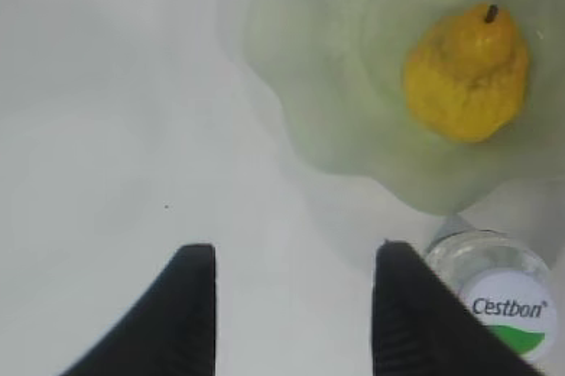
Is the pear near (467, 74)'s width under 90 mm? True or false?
true
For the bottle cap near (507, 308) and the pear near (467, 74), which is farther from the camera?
the pear
